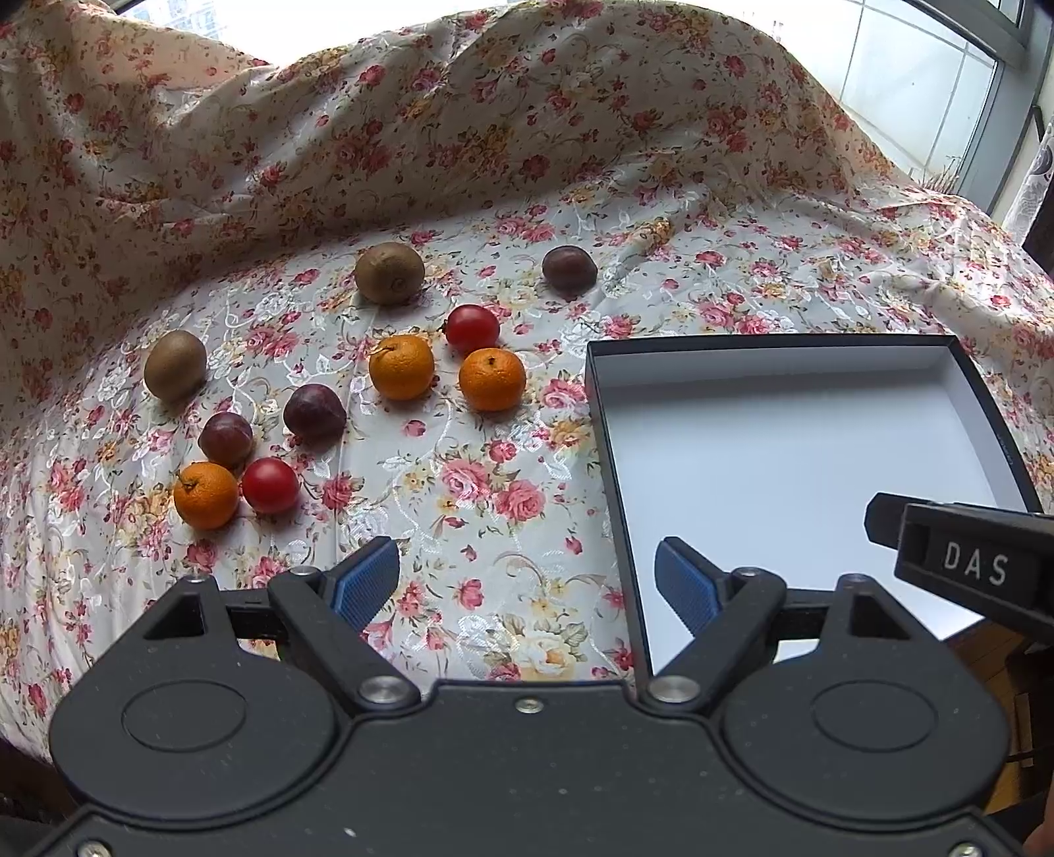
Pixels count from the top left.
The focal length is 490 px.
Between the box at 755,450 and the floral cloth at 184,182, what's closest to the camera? box
